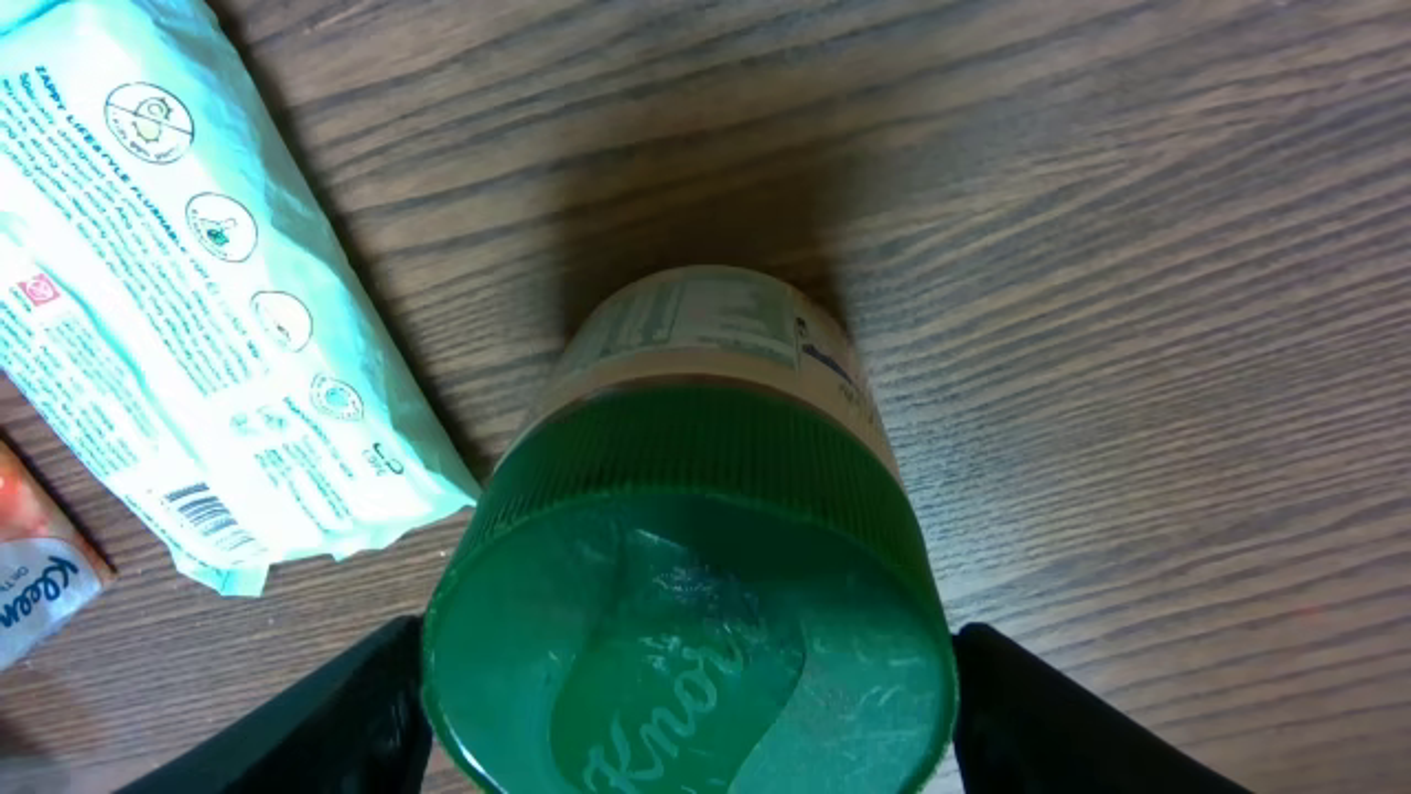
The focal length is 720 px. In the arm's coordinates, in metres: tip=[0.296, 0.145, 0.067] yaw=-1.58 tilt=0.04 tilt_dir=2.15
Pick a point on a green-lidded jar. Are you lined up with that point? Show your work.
Green-lidded jar: pixel (688, 638)
Where the gripper would land: (697, 656)
Error right in the image ≈ 0.000 m
Error up in the image ≈ 0.012 m
Image right, in the arm's axes = (cos(yaw), sin(yaw)) = (cos(-1.58), sin(-1.58)) = (-0.009, -1.000)
Image up, in the arm's axes = (-sin(yaw), cos(yaw)) = (1.000, -0.009)
Move = error right × image right + error up × image up = 0.000 × (-0.009, -1.000) + 0.012 × (1.000, -0.009) = (0.012, 0.000) m
Goal = tip + move = (0.296, 0.145) + (0.012, 0.000) = (0.308, 0.145) m
Distance to move = √(0.012² + 0.000²) = 0.012 m
Lined up (within 0.02 m)? 0.012 < 0.02, so yes
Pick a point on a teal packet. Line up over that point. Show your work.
Teal packet: pixel (199, 353)
Where the gripper would land: (697, 656)
Error right in the image ≈ -0.100 m
Error up in the image ≈ 0.019 m
Image right, in the arm's axes = (cos(yaw), sin(yaw)) = (cos(-1.58), sin(-1.58)) = (-0.009, -1.000)
Image up, in the arm's axes = (-sin(yaw), cos(yaw)) = (1.000, -0.009)
Move = error right × image right + error up × image up = -0.100 × (-0.009, -1.000) + 0.019 × (1.000, -0.009) = (0.020, 0.100) m
Goal = tip + move = (0.296, 0.145) + (0.020, 0.100) = (0.316, 0.245) m
Distance to move = √(0.020² + 0.100²) = 0.102 m
Already lined up (within 0.02 m)? 0.102 ≥ 0.02, so no
